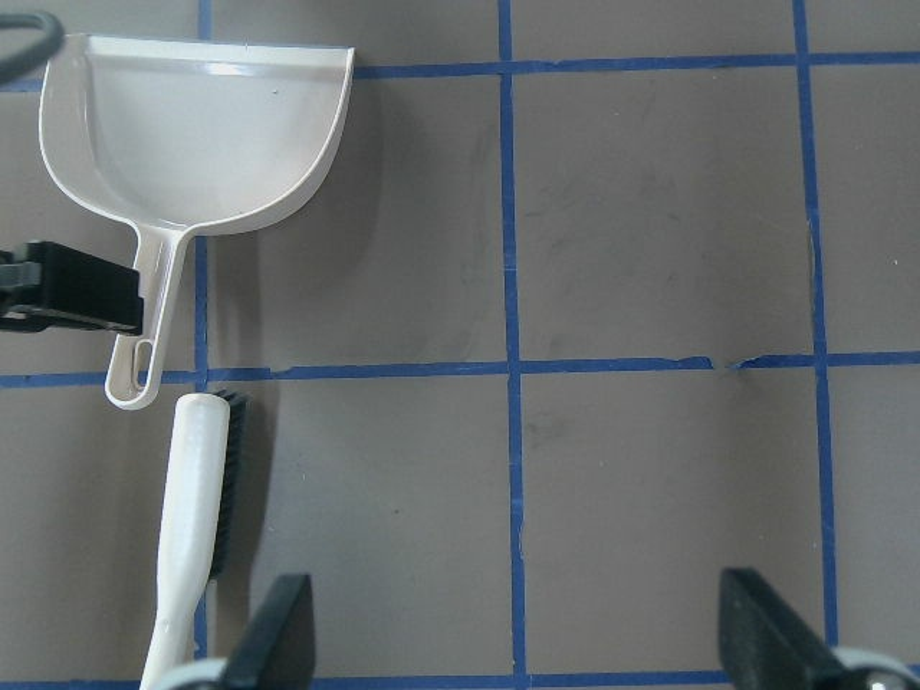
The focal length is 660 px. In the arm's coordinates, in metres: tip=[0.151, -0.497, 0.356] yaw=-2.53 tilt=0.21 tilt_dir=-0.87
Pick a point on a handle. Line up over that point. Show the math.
Handle: at (158, 259)
Where the gripper would land: (490, 471)
Offset right in the image: about -0.227 m
Offset up in the image: about 0.155 m
Image right, in the arm's axes = (cos(yaw), sin(yaw)) = (cos(-2.53), sin(-2.53)) = (-0.819, -0.574)
Image up, in the arm's axes = (-sin(yaw), cos(yaw)) = (0.574, -0.819)
Move = offset right * image right + offset up * image up = -0.227 * (-0.819, -0.574) + 0.155 * (0.574, -0.819) = (0.275, 0.003) m
Goal = tip + move = (0.151, -0.497) + (0.275, 0.003) = (0.426, -0.494) m
Distance to move = sqrt(0.275^2 + 0.003^2) = 0.275 m
Lined up to begin with (within 0.02 m)? 0.275 >= 0.02, so no
